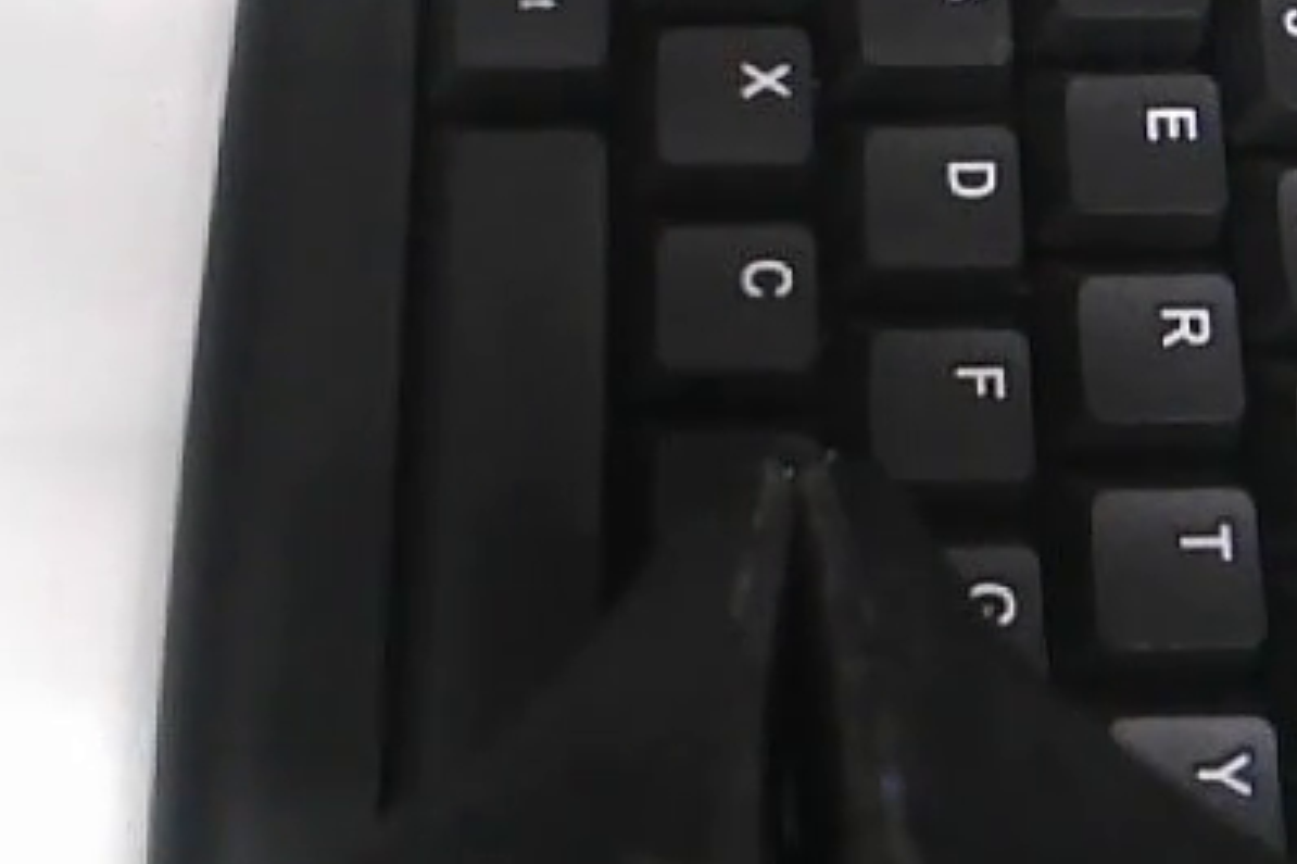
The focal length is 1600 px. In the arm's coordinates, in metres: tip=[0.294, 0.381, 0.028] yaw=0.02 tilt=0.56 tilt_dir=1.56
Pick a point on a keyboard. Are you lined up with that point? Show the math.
Keyboard: at (972, 17)
Spot straight below the gripper: (780, 642)
Gap right in the picture ≈ 0.017 m
Gap up in the picture ≈ 0.059 m
Picture right, in the arm's axes = (cos(yaw), sin(yaw)) = (cos(0.02), sin(0.02)) = (1.000, 0.020)
Picture up, in the arm's axes = (-sin(yaw), cos(yaw)) = (-0.020, 1.000)
Move = gap right · picture right + gap up · picture up = 0.017 · (1.000, 0.020) + 0.059 · (-0.020, 1.000) = (0.016, 0.059) m
Goal = tip + move = (0.294, 0.381) + (0.016, 0.059) = (0.310, 0.440) m
Distance to move = √(0.016² + 0.059²) = 0.061 m
Lined up (within 0.02 m)? 0.061 ≥ 0.02, so no
